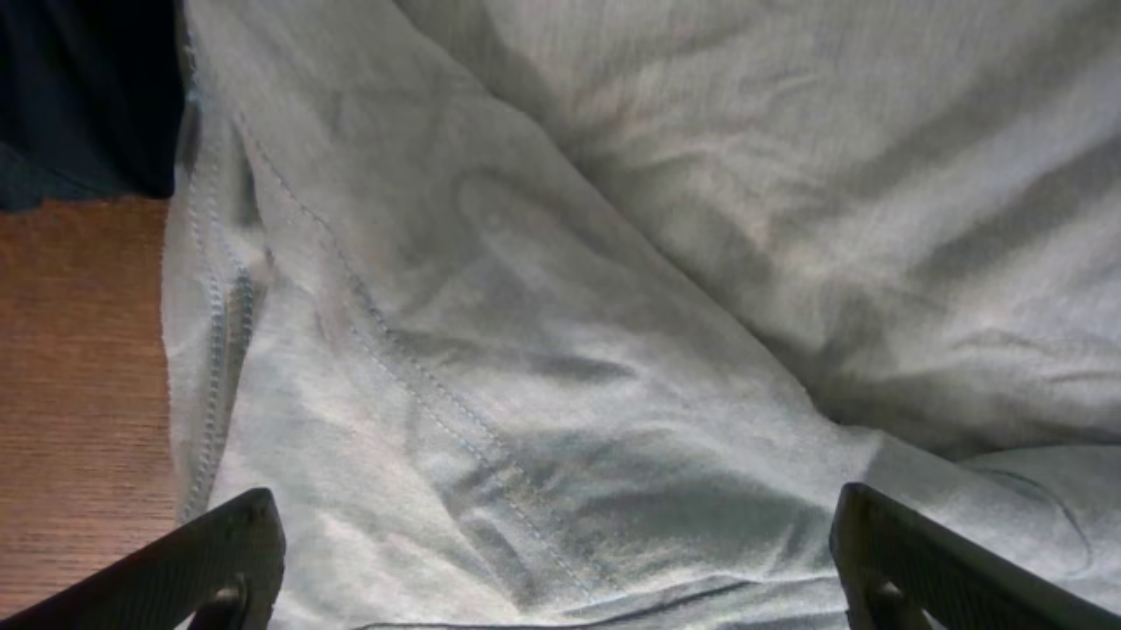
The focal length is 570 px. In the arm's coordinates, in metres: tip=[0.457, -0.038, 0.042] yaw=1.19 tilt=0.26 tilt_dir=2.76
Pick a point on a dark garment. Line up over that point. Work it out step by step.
Dark garment: pixel (91, 86)
Spot straight below the gripper: (557, 425)
Offset right in the picture: about -0.084 m
Offset up in the picture: about 0.071 m
Picture right, in the arm's axes = (cos(yaw), sin(yaw)) = (cos(1.19), sin(1.19)) = (0.372, 0.928)
Picture up, in the arm's axes = (-sin(yaw), cos(yaw)) = (-0.928, 0.372)
Move = offset right * picture right + offset up * picture up = -0.084 * (0.372, 0.928) + 0.071 * (-0.928, 0.372) = (-0.097, -0.052) m
New position = tip + move = (0.457, -0.038) + (-0.097, -0.052) = (0.360, -0.090) m
Distance to move = sqrt((-0.097)^2 + (-0.052)^2) = 0.110 m
Already lined up (within 0.02 m)? 0.110 >= 0.02, so no
